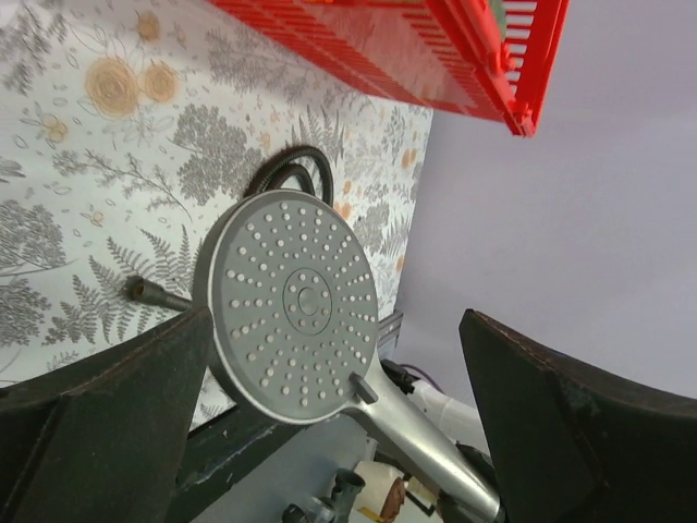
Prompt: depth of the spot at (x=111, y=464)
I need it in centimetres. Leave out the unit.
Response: 8.5

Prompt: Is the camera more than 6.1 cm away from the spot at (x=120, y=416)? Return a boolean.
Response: True

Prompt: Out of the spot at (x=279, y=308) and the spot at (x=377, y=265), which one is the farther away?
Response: spot at (x=377, y=265)

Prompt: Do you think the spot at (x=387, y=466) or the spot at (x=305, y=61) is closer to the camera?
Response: spot at (x=305, y=61)

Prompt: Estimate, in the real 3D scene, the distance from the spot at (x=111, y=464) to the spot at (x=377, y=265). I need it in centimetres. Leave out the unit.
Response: 76.6

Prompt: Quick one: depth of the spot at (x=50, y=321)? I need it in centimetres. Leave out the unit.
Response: 30.5

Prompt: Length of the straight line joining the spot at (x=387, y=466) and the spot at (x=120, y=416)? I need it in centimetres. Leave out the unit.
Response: 110.7

